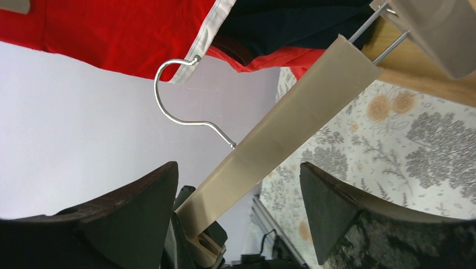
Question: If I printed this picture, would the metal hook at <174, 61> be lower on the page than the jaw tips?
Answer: No.

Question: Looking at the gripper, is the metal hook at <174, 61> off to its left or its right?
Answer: From what I can see, left.

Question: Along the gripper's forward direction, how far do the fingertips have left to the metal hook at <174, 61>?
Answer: It's 16.8 centimetres.

